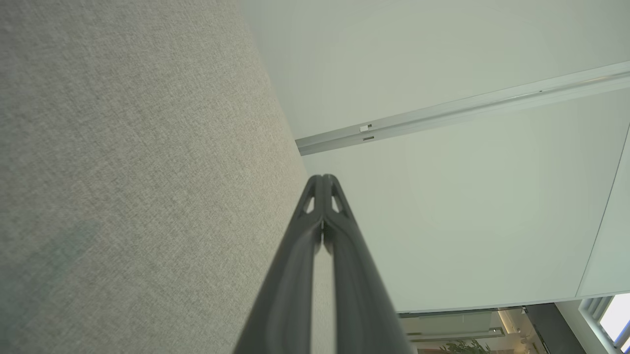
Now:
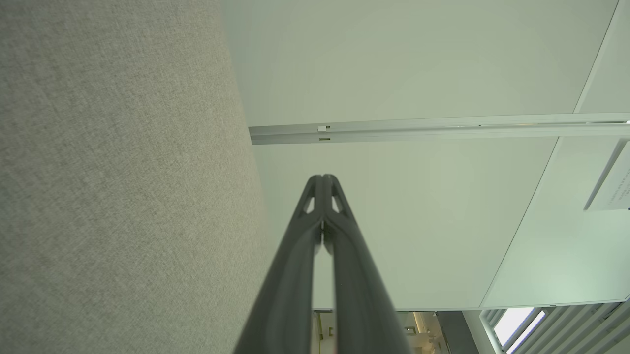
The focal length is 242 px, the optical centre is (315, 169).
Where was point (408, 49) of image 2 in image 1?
[441, 29]
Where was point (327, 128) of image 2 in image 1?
[368, 126]
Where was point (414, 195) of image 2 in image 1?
[476, 180]
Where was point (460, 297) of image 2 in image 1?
[551, 288]
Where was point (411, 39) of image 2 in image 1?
[442, 18]
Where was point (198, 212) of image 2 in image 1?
[264, 219]
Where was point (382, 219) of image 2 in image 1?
[444, 211]
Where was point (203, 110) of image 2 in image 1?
[254, 129]
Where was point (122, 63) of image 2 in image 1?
[188, 99]
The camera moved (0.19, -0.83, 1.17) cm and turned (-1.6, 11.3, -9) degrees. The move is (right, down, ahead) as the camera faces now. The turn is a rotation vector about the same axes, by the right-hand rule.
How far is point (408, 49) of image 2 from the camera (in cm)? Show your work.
Match in image 1: (441, 29)
Lens distortion: small
Without the rotation = (441, 29) rotated by (1.6, -11.3, 9) degrees = (406, 49)
Parallax in x = 406 − 408 = -2 px, too small to triangulate
Depth ≈ 55.8 cm
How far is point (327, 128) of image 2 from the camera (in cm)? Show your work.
Match in image 1: (368, 126)
Lens distortion: small
Without the rotation = (368, 126) rotated by (1.6, -11.3, 9) degrees = (326, 125)
Parallax in y = 125 − 128 = -3 px, too small to triangulate
Depth ≈ 68.4 cm
